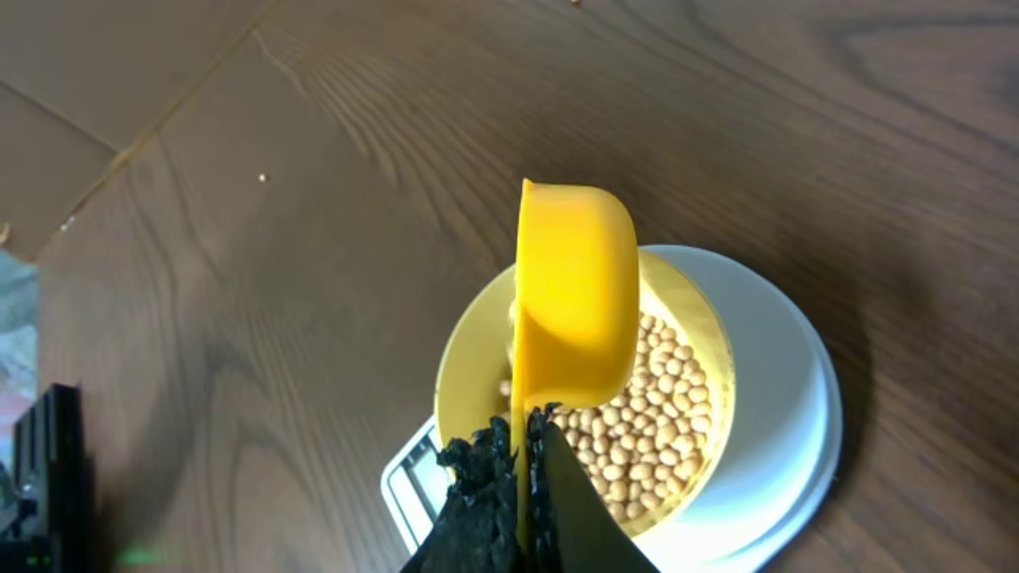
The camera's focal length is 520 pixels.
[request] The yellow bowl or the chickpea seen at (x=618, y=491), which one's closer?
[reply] the chickpea
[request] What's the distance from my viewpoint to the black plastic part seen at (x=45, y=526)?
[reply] 15.8 inches
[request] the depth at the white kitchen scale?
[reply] 7.5 inches
